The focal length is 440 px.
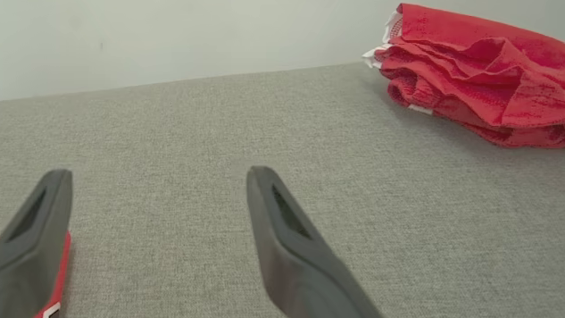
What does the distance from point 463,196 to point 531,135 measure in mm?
68

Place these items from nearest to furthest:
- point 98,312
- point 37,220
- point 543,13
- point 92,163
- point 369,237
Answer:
point 37,220, point 98,312, point 369,237, point 92,163, point 543,13

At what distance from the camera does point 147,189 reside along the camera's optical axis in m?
0.273

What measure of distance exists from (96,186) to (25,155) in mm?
84

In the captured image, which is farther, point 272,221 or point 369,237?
point 369,237

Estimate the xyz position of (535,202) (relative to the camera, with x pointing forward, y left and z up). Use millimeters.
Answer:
(282, -139, -25)

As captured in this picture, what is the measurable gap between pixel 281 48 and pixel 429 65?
0.330m

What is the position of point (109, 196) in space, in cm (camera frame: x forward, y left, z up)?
(26.5, 11.0, -2.4)

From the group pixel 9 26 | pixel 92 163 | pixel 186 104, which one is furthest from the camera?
pixel 9 26

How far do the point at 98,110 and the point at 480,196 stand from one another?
0.306m

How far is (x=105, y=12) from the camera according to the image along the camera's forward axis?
573 mm

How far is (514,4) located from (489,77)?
1.429 ft

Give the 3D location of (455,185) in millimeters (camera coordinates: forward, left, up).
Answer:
(291, -100, -16)

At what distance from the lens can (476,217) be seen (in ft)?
0.882

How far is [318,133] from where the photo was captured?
0.337 metres

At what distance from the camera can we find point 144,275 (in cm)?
21.7

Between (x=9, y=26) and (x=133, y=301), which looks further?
(x=9, y=26)

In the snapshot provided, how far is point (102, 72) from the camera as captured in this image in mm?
612

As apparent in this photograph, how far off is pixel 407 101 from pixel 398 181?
0.080 meters

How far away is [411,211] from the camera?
0.269m

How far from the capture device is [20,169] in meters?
0.290

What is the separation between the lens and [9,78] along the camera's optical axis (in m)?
0.590
